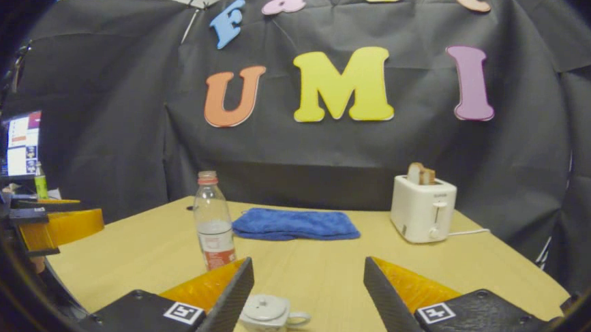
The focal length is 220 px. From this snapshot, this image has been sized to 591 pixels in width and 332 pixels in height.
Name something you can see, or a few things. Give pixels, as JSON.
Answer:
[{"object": "desk", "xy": [486, 276]}]

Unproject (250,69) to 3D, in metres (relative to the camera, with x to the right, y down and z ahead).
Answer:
(-0.193, -0.471, 0.870)

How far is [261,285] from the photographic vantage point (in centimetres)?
33.8

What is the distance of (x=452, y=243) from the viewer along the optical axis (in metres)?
0.435

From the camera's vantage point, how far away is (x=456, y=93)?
54.7 cm

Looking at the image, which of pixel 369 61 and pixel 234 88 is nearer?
pixel 369 61

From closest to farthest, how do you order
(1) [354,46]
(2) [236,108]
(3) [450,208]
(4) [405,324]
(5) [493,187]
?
(4) [405,324], (3) [450,208], (5) [493,187], (1) [354,46], (2) [236,108]

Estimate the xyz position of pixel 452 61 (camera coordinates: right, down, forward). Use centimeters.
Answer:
(50.7, -40.7, 52.9)

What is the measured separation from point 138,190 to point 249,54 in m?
0.899

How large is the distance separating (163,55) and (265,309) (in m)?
1.265

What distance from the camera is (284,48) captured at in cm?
80.3

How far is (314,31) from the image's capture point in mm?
745

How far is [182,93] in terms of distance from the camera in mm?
918

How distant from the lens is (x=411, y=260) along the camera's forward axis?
15.43 inches

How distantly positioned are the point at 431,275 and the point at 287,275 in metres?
0.281

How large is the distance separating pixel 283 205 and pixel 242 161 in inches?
9.98

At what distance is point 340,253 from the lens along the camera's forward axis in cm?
45.8

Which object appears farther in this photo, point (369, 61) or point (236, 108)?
point (236, 108)
